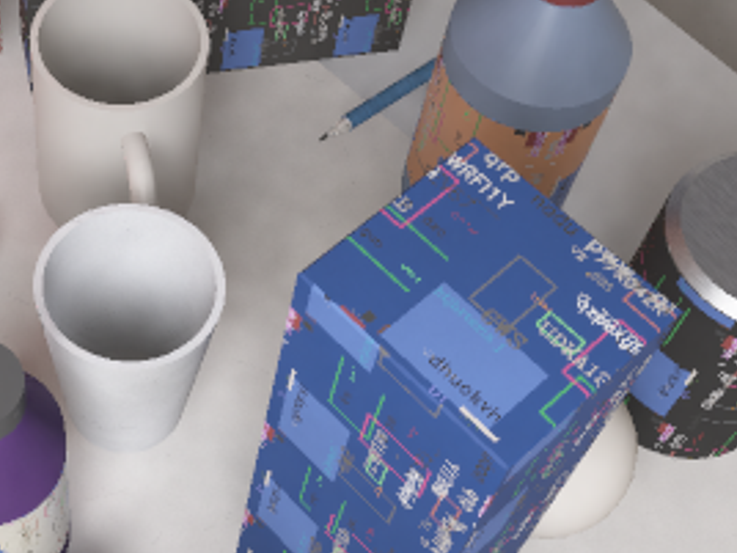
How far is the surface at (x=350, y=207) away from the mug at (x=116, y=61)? roughly 11.8 centimeters
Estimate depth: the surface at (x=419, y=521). It's roughly 41.0 centimeters from the lens.
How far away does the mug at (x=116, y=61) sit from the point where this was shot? Approximately 61.2 centimeters.
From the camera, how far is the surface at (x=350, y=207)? The camera is 64.5 centimeters from the surface at (x=350, y=207).
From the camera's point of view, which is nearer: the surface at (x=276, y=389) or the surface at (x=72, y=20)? The surface at (x=276, y=389) is closest.
